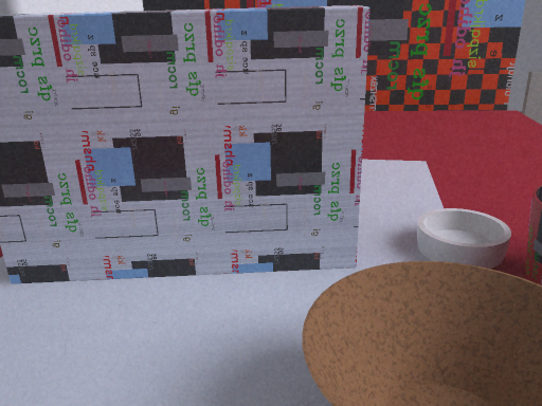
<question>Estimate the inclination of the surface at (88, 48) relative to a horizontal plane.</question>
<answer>Approximately 90°</answer>
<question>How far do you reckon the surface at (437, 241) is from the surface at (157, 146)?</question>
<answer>Approximately 20 centimeters</answer>
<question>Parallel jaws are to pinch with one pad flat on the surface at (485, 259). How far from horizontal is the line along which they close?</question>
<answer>Approximately 6°</answer>
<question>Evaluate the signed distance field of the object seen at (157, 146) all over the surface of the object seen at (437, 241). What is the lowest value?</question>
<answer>Approximately 5 centimeters</answer>
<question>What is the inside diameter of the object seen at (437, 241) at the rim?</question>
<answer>Approximately 5 centimeters</answer>
